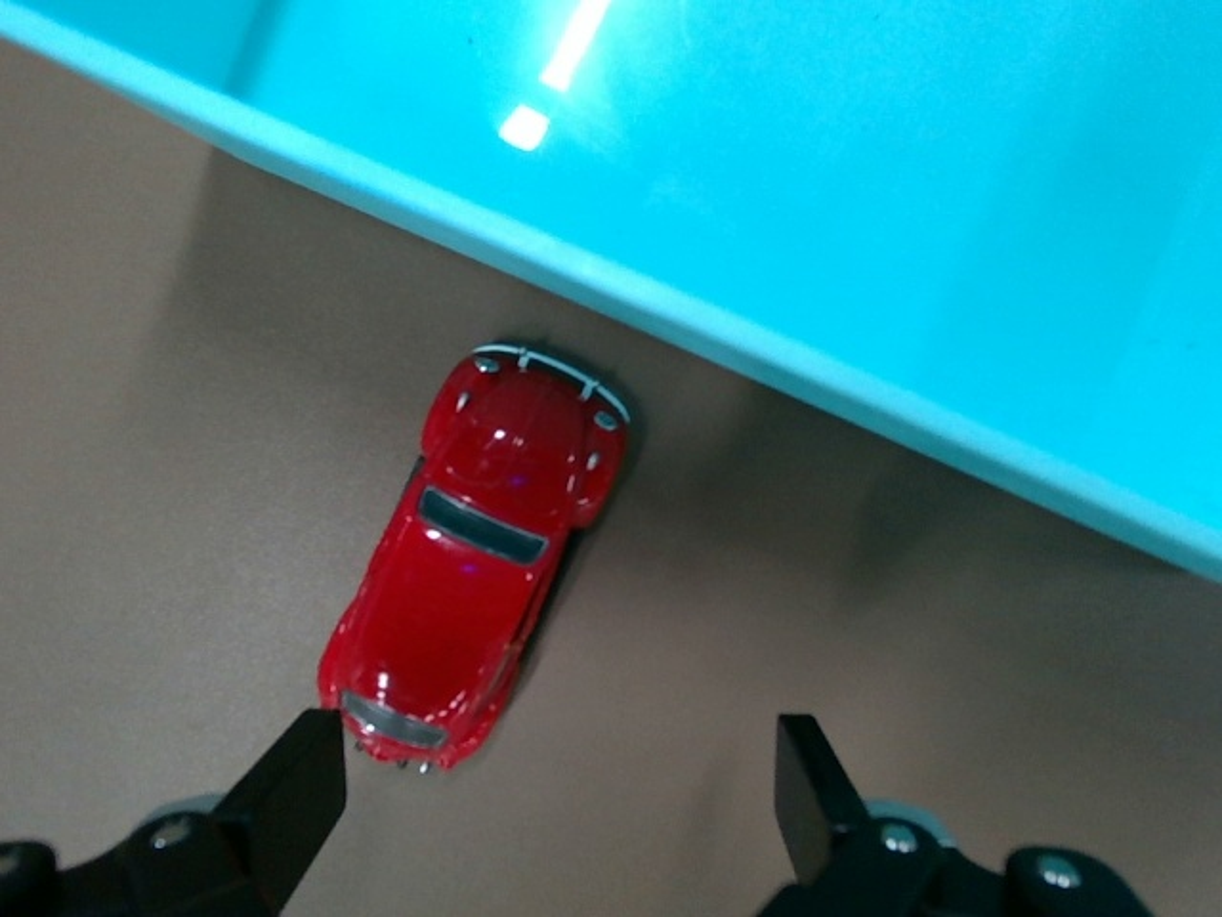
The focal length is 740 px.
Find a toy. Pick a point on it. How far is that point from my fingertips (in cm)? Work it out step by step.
Where the fingertips would meet: at (566, 730), depth ≈ 16.4 cm
Toy: at (524, 438), depth ≈ 17.2 cm
Ahead = object depth - fingertip depth = 17.2 - 16.4 = 0.8 cm
Right of the fingertips ≈ -1.0 cm
Down from the fingertips ≈ -6.5 cm
Straight-line distance = √(ahead² + right² + down²) = √(0.8² + (-1.0)² + (-6.5)²) = 6.6 cm
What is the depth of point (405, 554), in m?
0.17
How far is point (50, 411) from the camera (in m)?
0.19
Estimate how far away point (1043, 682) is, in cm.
21.1
